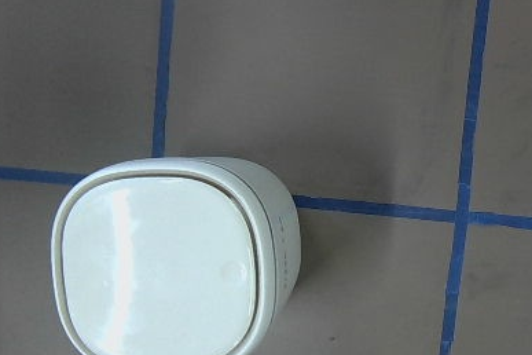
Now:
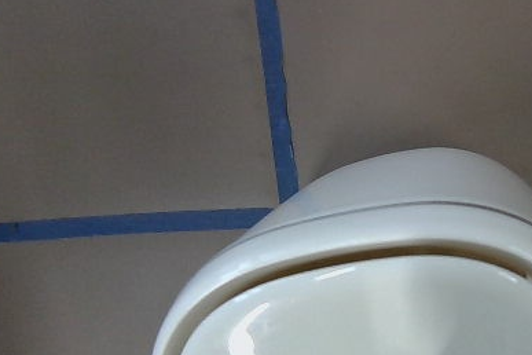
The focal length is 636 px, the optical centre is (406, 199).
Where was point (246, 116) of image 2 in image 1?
[140, 126]
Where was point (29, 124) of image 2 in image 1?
[11, 109]
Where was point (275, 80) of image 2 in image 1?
[161, 109]
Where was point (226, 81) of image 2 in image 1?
[132, 105]
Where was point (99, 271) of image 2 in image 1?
[32, 204]
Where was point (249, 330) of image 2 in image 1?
[104, 200]
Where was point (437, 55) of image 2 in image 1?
[252, 111]
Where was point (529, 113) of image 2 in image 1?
[298, 151]
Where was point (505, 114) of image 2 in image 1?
[285, 150]
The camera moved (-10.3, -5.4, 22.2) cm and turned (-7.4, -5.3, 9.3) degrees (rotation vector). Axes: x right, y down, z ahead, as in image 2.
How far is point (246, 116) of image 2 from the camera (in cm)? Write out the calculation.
In image 1: (140, 126)
Lens distortion: small
Without the rotation = (140, 126) rotated by (7.4, 5.3, -9.3) degrees = (188, 84)
Parallax in x = 188 − 246 = -58 px
Pixels from centre = 188 − 406 = -218 px
Depth = (focal length × move right − pixels from centre × move ahead) / parallax = (636 × (-10.3) − (-218) × 22.2) / (-58) = (-6550.8 − (-4839.6)) / (-58) = -1711.2 / (-58) = 29.5 cm
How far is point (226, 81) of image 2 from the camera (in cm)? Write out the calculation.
In image 1: (132, 105)
Lens distortion: small
Without the rotation = (132, 105) rotated by (7.4, 5.3, -9.3) degrees = (176, 65)
Parallax in x = 176 − 226 = -50 px
Pixels from centre = 176 − 406 = -230 px
Depth = (focal length × move right − pixels from centre × move ahead) / parallax = (636 × (-10.3) − (-230) × 22.2) / (-50) = (-6550.8 − (-5106)) / (-50) = -1444.8 / (-50) = 28.9 cm
